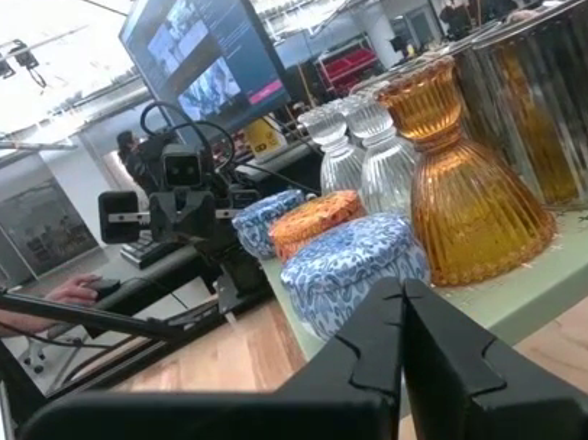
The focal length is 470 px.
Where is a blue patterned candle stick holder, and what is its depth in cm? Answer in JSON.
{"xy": [367, 251], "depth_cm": 20.0}
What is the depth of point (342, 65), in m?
4.43
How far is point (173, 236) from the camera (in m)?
0.54
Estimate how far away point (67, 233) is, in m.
4.08
